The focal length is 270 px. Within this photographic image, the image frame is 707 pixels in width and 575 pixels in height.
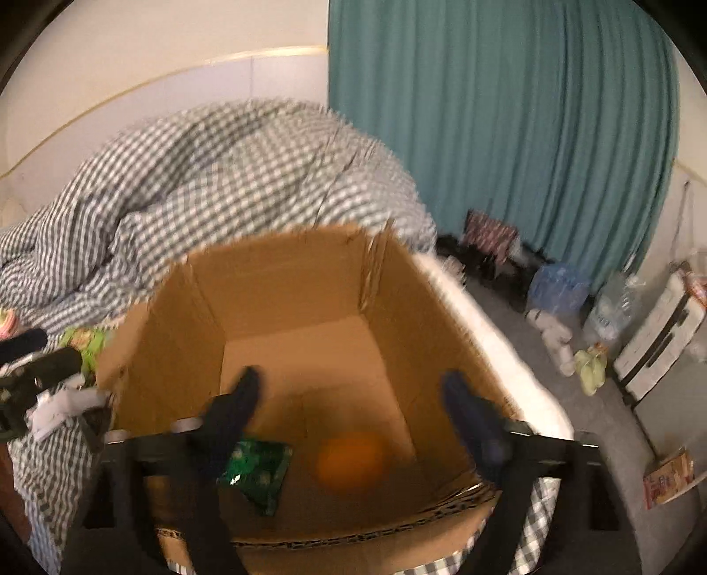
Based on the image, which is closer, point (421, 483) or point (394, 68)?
point (421, 483)

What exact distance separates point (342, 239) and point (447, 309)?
158 millimetres

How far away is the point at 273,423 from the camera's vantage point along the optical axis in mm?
272

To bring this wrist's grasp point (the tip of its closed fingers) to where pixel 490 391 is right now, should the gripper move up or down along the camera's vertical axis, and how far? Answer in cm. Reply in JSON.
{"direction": "down", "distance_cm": 2.1}

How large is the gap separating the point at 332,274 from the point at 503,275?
1505 mm

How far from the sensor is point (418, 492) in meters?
0.21

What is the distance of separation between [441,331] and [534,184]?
6.591 feet

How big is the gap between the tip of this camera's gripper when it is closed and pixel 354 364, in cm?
20.9

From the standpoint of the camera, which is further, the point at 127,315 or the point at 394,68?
the point at 394,68

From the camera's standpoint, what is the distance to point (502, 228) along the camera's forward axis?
5.248ft

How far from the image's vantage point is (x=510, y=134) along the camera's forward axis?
4.268 ft

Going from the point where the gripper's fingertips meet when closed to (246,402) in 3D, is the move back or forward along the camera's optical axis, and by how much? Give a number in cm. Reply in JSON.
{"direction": "back", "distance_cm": 4.0}

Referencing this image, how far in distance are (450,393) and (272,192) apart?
37.3 cm

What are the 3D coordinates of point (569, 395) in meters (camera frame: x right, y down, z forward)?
(0.965, 0.442, 0.873)

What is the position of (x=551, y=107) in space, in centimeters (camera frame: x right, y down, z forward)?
(134.9, -129.2, 114.2)

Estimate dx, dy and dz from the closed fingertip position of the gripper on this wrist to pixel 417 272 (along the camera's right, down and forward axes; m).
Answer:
(0.054, -0.058, 0.103)

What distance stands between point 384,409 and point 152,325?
255 millimetres

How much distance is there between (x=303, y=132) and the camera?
0.41m

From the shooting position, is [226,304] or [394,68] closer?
[226,304]

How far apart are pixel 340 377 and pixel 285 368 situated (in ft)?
0.24

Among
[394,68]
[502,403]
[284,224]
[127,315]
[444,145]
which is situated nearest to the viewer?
[502,403]

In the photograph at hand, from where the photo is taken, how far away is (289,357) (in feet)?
1.13

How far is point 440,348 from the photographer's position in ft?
0.66

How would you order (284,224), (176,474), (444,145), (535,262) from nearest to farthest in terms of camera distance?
(176,474)
(284,224)
(444,145)
(535,262)

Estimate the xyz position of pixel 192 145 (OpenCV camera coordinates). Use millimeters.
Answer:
(-268, -251, 346)

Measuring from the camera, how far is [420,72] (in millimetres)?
996

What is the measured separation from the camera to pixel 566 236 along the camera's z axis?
153.8 cm
